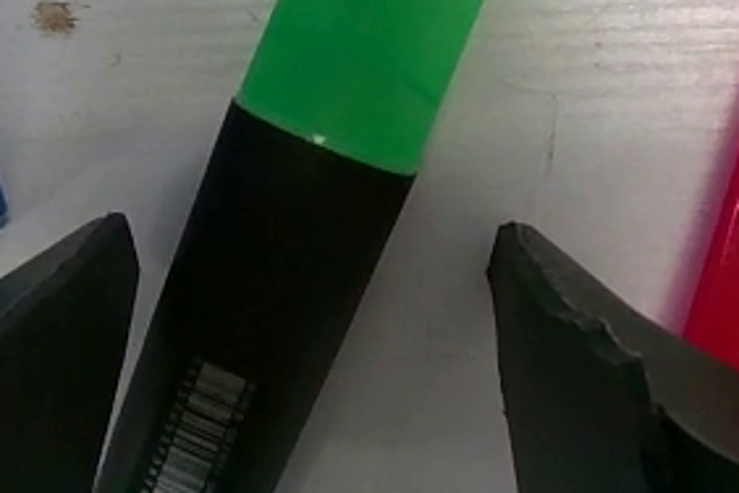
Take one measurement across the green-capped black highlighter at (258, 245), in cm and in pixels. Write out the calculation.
Real span ≈ 2.7 cm
Opposite edges: (190, 217), (366, 292)
Span in pixels = √((366 - 190)² + (292 - 217)²) = 191 px
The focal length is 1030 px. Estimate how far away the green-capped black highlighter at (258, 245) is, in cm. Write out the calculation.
Distance = focal length · real span / span in pixels = 1030 · 2.7 / 191 = 14.6 cm
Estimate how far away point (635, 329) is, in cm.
10.4
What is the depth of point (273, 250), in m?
0.140
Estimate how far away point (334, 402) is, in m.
0.156
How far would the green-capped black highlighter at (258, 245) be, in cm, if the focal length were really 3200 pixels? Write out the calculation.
Distance = focal length · real span / span in pixels = 3200 · 2.7 / 191 = 45.2 cm
